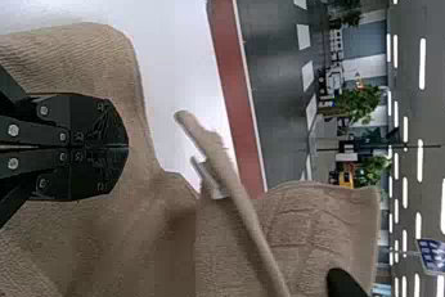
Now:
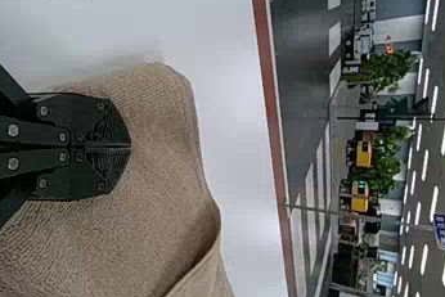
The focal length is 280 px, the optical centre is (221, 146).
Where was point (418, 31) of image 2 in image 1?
[383, 68]
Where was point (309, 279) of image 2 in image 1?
out of view
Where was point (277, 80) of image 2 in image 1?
[255, 115]
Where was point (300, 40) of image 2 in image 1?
[275, 77]
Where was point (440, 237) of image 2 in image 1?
[426, 261]
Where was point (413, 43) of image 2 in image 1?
[380, 78]
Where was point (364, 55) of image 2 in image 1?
[337, 91]
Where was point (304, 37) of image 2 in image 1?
[278, 75]
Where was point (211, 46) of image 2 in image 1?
[168, 67]
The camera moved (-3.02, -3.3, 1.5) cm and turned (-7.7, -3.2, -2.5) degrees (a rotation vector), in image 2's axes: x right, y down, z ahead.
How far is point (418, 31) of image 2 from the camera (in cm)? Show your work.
Match in image 1: (383, 68)
Lens distortion: small
Corrected for the turn = (383, 68) rotated by (7.7, 3.2, 2.5) degrees = (418, 30)
Parallax in y = 30 − 31 = -1 px, too small to triangulate
Depth ≈ 1117.2 cm
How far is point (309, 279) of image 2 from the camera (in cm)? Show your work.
Match in image 1: out of view, so can't triangulate
Depth ≈ 525.2 cm
